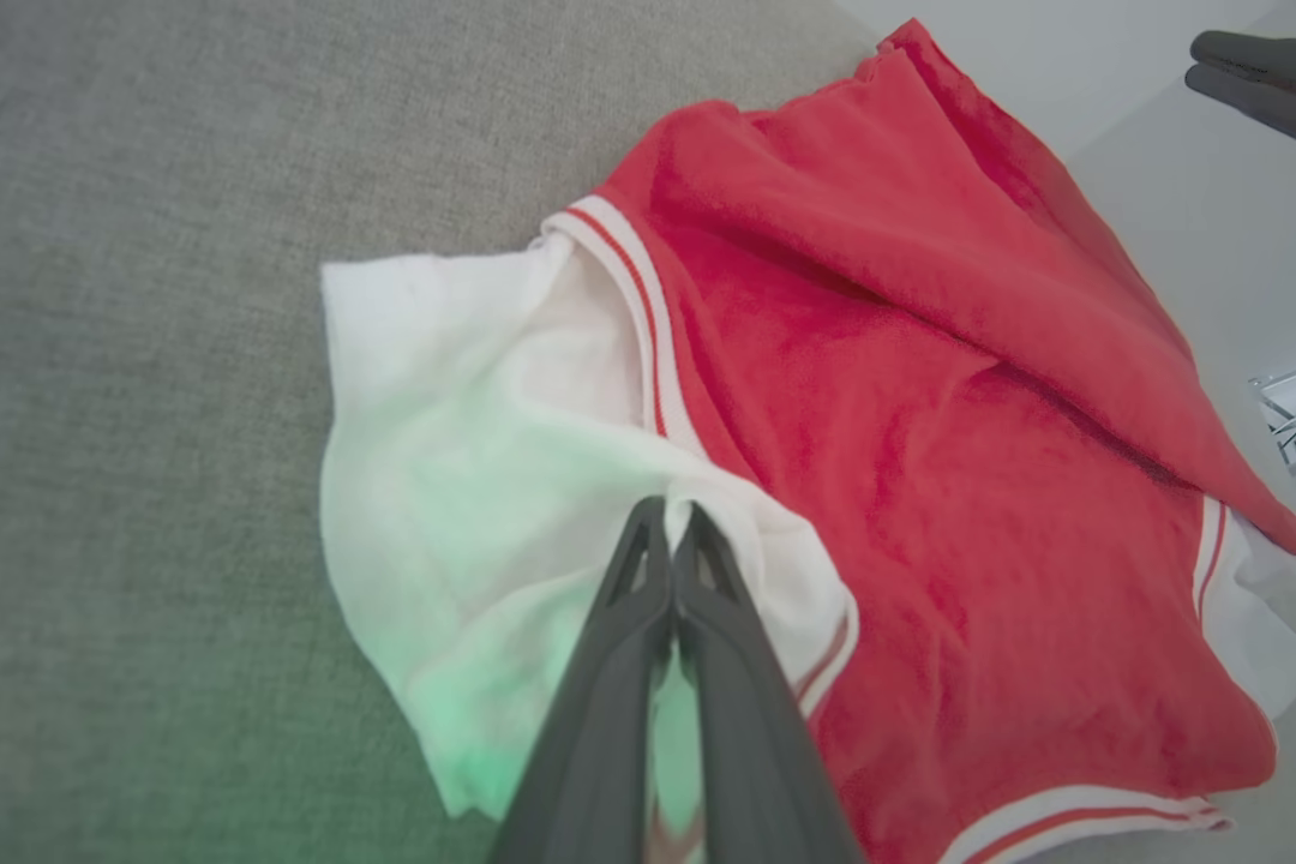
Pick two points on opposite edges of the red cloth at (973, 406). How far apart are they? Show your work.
Actual size ≈ 25.5 cm
Edge pixels: (843, 82), (1126, 788)
Size in pixels = √((1126 − 843)² + (788 − 82)²) = 761 px
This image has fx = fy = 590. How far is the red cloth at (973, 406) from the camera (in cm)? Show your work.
Distance from the camera = focal length × actual size / size in pixels = 590 × 25.5 / 761 = 19.8 cm
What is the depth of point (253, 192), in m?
0.114
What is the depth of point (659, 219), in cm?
14.8
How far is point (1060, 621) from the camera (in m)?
0.185
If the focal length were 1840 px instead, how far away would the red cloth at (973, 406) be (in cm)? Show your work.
Distance from the camera = focal length × actual size / size in pixels = 1840 × 25.5 / 761 = 61.7 cm
